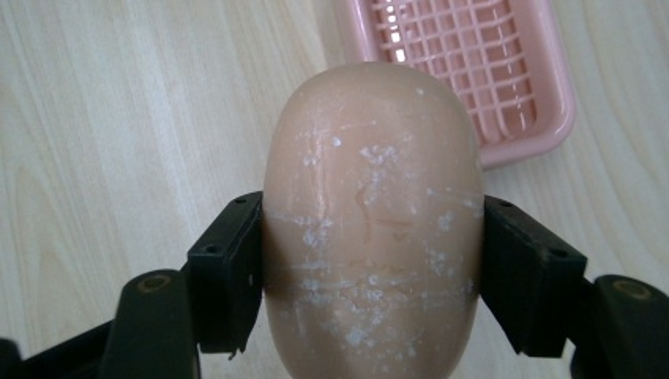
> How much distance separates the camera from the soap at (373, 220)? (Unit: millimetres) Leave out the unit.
71
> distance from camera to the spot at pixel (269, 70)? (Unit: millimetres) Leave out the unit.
174
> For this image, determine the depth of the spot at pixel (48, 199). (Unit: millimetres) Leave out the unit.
169
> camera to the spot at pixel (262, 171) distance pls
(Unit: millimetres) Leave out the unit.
172
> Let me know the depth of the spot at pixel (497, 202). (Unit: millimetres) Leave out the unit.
86
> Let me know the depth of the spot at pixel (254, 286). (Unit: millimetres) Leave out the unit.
79
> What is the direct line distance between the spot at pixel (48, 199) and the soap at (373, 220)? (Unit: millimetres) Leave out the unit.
179
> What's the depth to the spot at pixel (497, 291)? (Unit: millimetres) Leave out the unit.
79
